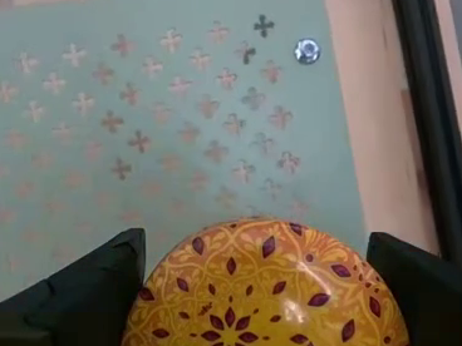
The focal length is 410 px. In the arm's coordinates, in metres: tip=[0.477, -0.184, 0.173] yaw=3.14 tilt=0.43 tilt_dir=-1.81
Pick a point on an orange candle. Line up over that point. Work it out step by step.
Orange candle: at (264, 315)
Going straight down, the gripper lands at: (258, 248)
Gap right in the image ≈ -0.005 m
Gap up in the image ≈ -0.009 m
Image right, in the arm's axes = (cos(yaw), sin(yaw)) = (cos(3.14), sin(3.14)) = (-1.000, 0.002)
Image up, in the arm's axes = (-sin(yaw), cos(yaw)) = (-0.002, -1.000)
Move = gap right × image right + gap up × image up = -0.005 × (-1.000, 0.002) + (-0.009) × (-0.002, -1.000) = (0.005, 0.009) m
Target = tip + move = (0.477, -0.184) + (0.005, 0.009) = (0.482, -0.175) m
Length of the move = √(0.005² + 0.009²) = 0.010 m
Lined up before the move (within 0.02 m)? 0.010 < 0.02, so yes
